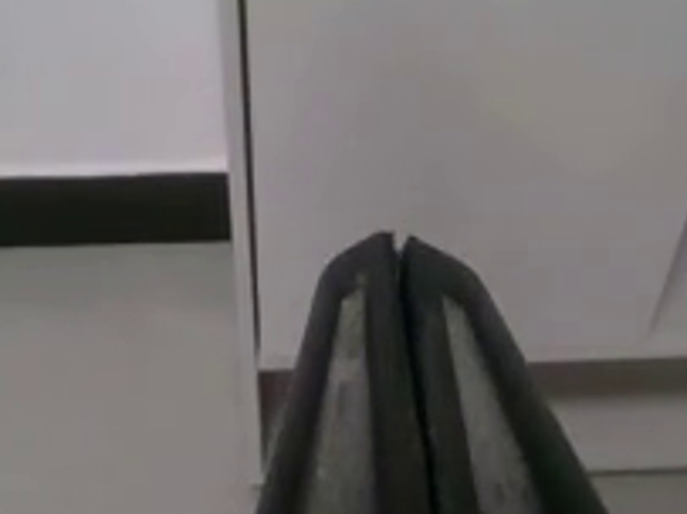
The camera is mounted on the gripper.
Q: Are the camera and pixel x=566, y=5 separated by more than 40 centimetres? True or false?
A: true
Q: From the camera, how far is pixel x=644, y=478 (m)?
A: It's about 0.778 metres away.
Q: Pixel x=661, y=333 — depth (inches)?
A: 26.9 inches from the camera.
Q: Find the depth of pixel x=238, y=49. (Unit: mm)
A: It's about 495 millimetres away.
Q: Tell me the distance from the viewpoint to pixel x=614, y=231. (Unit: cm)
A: Depth: 60.3 centimetres.
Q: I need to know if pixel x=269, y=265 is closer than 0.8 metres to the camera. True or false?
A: true
